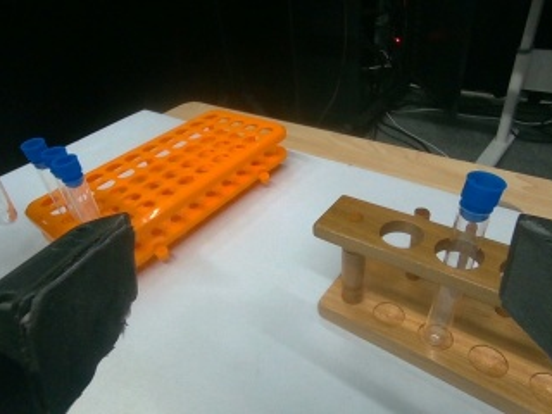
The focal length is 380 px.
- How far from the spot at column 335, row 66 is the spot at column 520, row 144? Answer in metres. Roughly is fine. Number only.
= 0.85
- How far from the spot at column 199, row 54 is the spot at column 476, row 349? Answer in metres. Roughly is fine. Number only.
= 1.60
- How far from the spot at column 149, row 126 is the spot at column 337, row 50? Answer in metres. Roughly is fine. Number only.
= 1.10
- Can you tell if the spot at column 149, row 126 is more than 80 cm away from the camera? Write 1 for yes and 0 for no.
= 0
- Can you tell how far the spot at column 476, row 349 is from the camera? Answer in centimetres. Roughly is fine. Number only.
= 22
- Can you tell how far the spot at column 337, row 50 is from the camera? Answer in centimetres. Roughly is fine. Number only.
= 147
